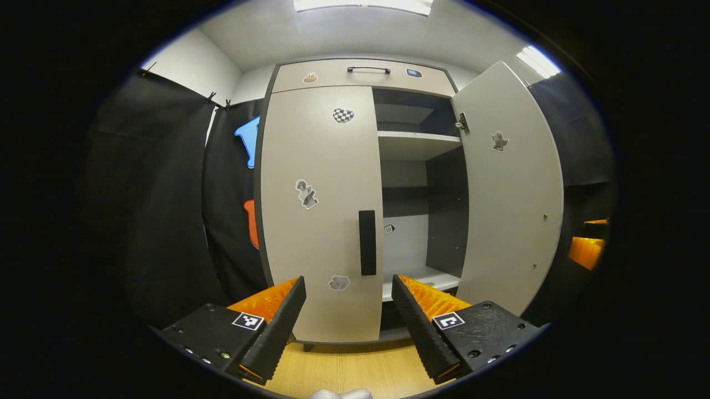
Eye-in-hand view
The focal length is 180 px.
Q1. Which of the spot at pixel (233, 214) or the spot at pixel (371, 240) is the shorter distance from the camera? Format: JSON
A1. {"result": "spot at pixel (371, 240)"}

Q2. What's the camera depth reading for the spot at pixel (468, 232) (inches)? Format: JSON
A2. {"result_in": 14.5}

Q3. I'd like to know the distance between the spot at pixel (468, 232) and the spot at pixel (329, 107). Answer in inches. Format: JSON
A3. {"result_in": 18.4}

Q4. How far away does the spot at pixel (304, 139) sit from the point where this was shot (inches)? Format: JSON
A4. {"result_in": 12.9}

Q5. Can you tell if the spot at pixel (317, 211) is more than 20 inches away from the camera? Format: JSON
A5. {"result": false}

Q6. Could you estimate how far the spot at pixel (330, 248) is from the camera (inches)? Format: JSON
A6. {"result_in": 13.4}

